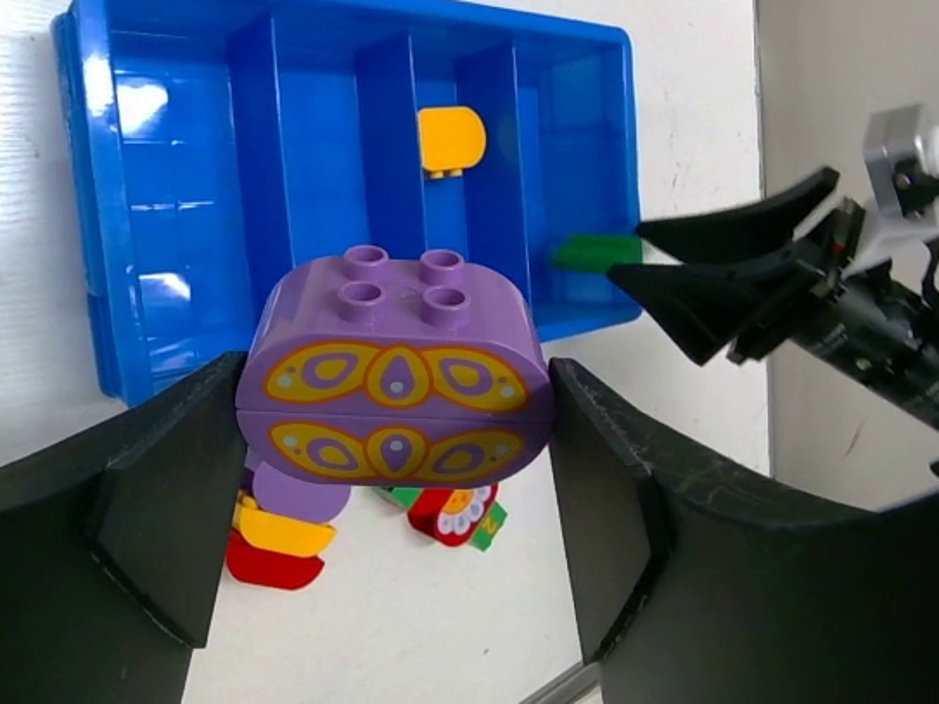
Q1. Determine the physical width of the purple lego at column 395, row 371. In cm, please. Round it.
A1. About 6 cm

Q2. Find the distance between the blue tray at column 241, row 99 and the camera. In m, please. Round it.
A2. About 0.37 m

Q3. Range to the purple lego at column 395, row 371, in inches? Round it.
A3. About 5 in

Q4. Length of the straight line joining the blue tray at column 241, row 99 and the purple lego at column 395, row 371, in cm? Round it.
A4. About 28 cm

